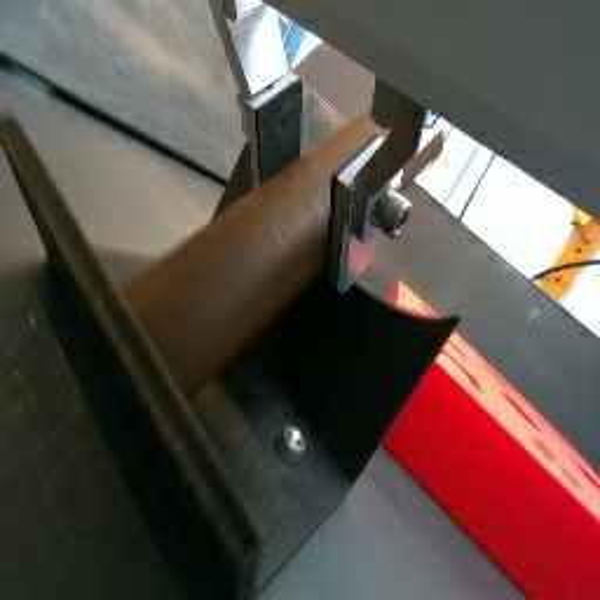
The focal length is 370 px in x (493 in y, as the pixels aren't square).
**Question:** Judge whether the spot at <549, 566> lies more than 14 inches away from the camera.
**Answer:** nope

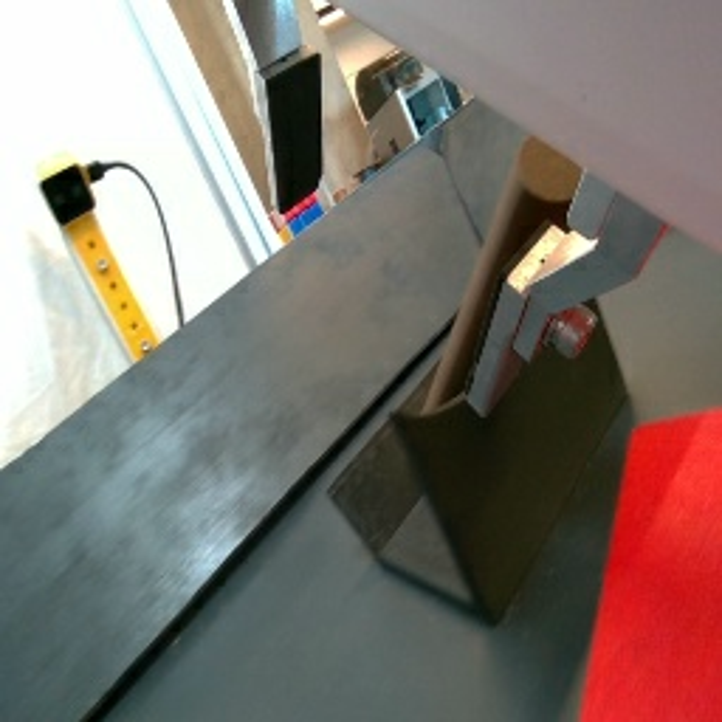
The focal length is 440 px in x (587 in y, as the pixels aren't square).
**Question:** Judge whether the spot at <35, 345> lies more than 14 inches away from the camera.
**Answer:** yep

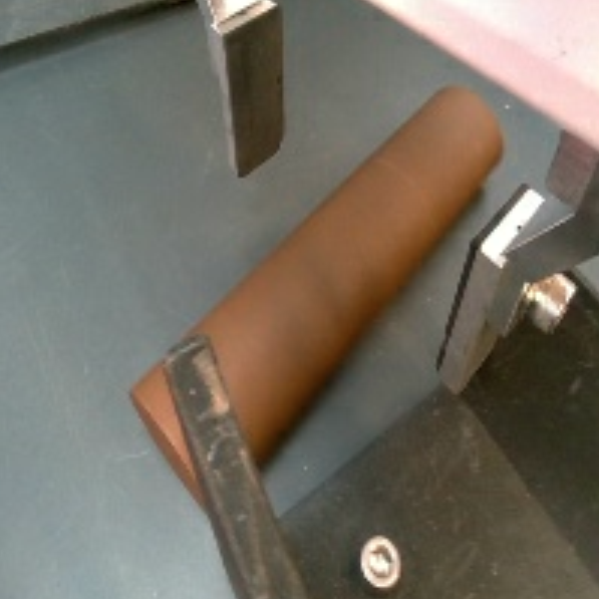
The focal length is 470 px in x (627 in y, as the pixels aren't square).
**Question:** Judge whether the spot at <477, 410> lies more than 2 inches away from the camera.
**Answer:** yep

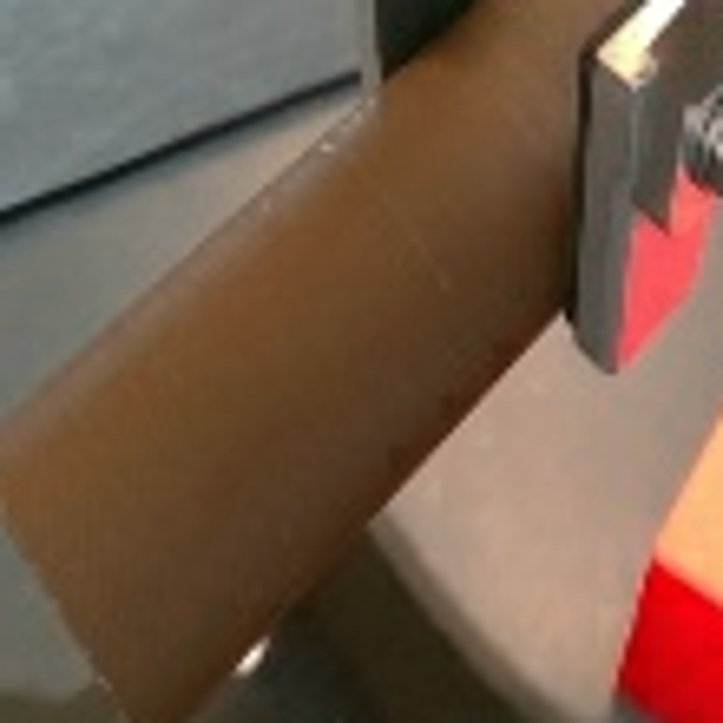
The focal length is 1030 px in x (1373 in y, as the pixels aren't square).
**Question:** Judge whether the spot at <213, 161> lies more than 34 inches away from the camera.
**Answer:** nope

